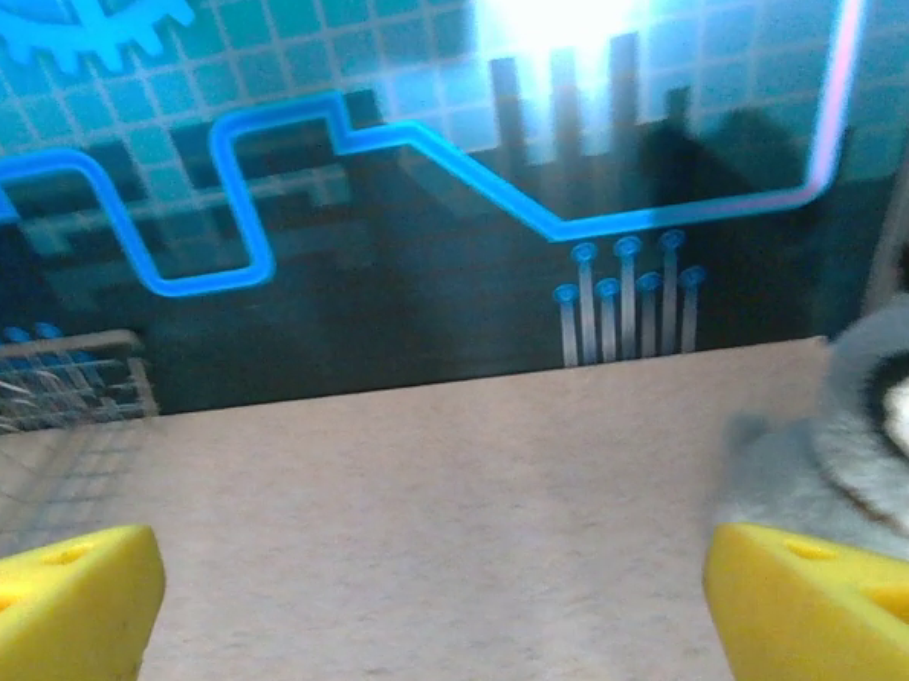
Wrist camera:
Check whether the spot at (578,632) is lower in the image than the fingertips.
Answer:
Yes.
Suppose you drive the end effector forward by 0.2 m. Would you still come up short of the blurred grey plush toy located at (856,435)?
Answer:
No
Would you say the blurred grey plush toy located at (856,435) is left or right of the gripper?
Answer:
With the gripper as reference, the blurred grey plush toy located at (856,435) sits to the right.
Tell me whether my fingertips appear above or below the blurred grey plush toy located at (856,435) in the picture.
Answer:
In the picture, the fingertips are below the blurred grey plush toy located at (856,435).
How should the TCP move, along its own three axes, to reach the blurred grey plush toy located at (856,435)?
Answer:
Using the gripper's own axes, the move from the fingertips to the blurred grey plush toy located at (856,435) is 0.186 m right, 0.082 m down and 0.143 m forward.
